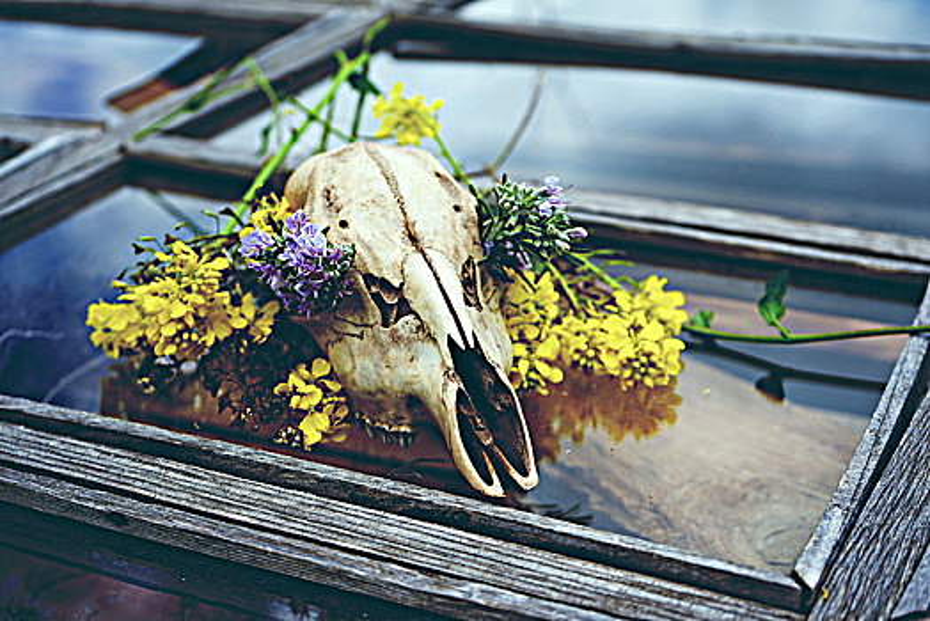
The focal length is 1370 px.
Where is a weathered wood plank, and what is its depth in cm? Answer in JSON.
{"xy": [753, 226], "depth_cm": 75.6}
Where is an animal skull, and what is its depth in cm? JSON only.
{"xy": [417, 307], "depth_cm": 57.6}
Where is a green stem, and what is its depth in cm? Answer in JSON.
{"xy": [293, 141], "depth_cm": 74.5}
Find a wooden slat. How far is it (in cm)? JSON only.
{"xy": [275, 64], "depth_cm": 97.2}
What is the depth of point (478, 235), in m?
0.61
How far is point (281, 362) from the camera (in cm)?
61.9
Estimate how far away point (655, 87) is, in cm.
101.4
